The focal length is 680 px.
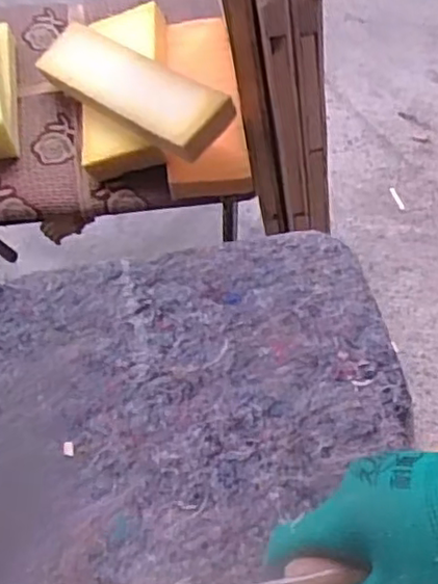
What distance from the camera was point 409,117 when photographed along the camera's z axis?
5.259 feet

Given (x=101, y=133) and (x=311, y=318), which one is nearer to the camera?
(x=311, y=318)

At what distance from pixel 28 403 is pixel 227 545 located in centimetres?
17.9

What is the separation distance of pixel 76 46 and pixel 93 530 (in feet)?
2.29

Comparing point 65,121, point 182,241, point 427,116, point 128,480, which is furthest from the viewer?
point 427,116

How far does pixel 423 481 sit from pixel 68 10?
3.390 ft

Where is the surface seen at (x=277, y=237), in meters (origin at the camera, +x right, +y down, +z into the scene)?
(0.051, -0.047, 0.599)

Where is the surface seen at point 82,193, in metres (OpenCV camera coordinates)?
(-0.176, -0.126, 0.910)

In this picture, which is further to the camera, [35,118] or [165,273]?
[35,118]

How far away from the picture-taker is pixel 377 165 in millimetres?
1521

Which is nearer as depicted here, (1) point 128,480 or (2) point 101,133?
(1) point 128,480

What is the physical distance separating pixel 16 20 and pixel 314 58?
56.0 centimetres

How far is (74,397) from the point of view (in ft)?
1.68

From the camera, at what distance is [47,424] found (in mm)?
498

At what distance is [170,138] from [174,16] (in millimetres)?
436

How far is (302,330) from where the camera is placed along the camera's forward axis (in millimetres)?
549

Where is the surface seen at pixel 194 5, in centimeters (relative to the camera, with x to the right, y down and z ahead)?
(-3.8, -45.1, 112.2)

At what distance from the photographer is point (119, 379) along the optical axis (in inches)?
20.64

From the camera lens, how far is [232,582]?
17.34 inches

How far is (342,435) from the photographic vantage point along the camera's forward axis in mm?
503

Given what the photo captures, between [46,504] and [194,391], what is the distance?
133 mm

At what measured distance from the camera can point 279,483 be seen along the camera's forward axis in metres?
0.48

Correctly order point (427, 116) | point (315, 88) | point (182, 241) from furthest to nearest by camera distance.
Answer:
point (427, 116)
point (182, 241)
point (315, 88)
